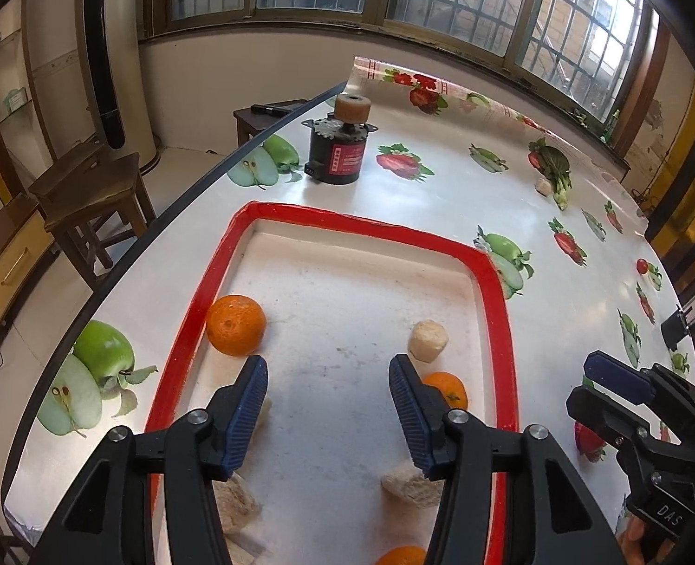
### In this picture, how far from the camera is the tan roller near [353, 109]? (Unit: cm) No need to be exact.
23cm or so.

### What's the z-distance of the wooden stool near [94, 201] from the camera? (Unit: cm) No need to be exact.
59cm or so.

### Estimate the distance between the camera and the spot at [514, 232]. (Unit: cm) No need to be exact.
Roughly 30cm.

